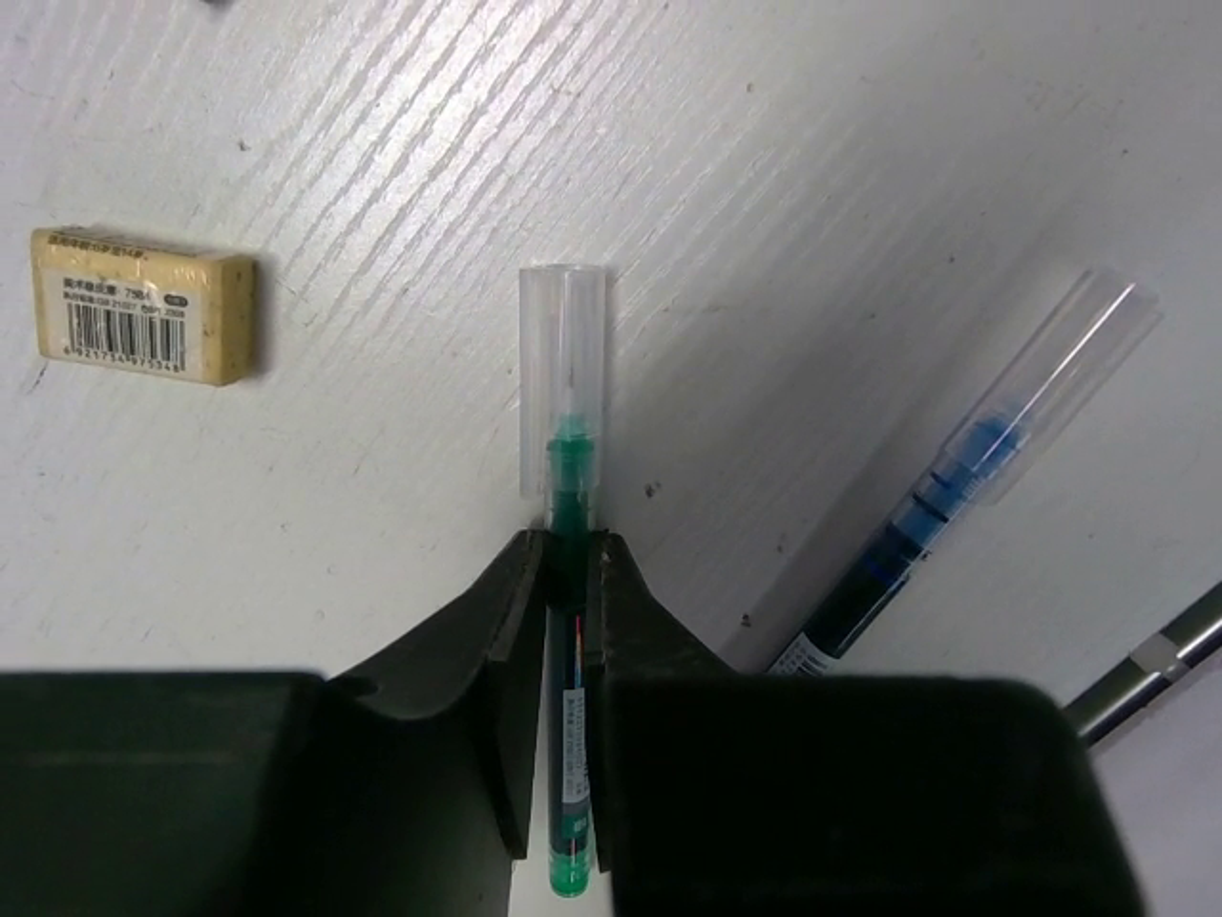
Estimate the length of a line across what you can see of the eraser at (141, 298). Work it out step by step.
Actual size ≈ 2.2 cm
Endpoints: (130, 369), (150, 243)
Apparent size = √((150 - 130)² + (369 - 243)²) = 128 px
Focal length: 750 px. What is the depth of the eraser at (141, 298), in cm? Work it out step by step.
Distance = focal length × actual size / apparent size = 750 × 2.2 / 128 = 12.9 cm
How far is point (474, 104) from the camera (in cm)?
12.5
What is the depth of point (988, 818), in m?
0.030
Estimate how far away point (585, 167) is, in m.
0.127
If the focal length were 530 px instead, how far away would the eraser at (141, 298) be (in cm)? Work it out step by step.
Distance = focal length × actual size / apparent size = 530 × 2.2 / 128 = 9.1 cm
